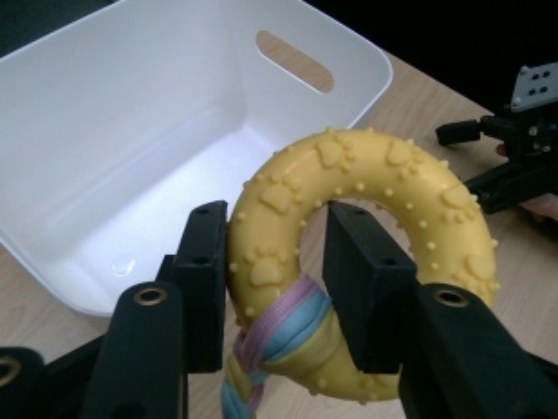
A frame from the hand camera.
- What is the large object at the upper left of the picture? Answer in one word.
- Bin
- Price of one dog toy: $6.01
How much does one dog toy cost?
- One dog toy costs $6.01.
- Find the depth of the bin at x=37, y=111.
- roughly 0.253 metres
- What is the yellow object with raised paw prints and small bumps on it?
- A rubber ring toy
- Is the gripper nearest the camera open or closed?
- The gripper is partly closed, with its fingers on either side of one part of the ring.
